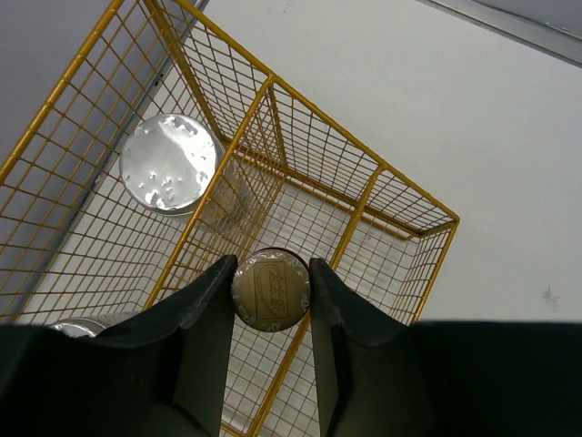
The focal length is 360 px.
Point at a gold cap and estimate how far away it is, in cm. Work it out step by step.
Position in the image: (271, 293)
Edges: (271, 248), (271, 331)
Size in pixels = 331 − 248 = 83 px
Actual size ≈ 2.7 cm
Depth = focal length × actual size / size in pixels = 360 × 2.7 / 83 = 11.7 cm
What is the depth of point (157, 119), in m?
0.203
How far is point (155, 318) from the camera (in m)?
0.083
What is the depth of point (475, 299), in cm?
36.3
